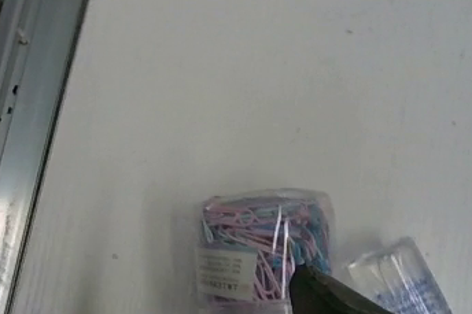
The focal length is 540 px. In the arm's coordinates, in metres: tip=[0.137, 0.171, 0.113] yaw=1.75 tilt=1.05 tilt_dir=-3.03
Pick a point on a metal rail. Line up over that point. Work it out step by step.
Metal rail: at (13, 128)
Spot straight below the gripper: (124, 288)
Gap right in the image ≈ -0.055 m
Gap up in the image ≈ 0.077 m
Image right, in the arm's axes = (cos(yaw), sin(yaw)) = (cos(1.75), sin(1.75)) = (-0.178, 0.984)
Image up, in the arm's axes = (-sin(yaw), cos(yaw)) = (-0.984, -0.178)
Move = gap right * image right + gap up * image up = -0.055 * (-0.178, 0.984) + 0.077 * (-0.984, -0.178) = (-0.066, -0.068) m
Goal = tip + move = (0.137, 0.171) + (-0.066, -0.068) = (0.071, 0.103) m
Distance to move = sqrt((-0.066)^2 + (-0.068)^2) = 0.095 m
Already lined up (within 0.02 m)? 0.095 >= 0.02, so no
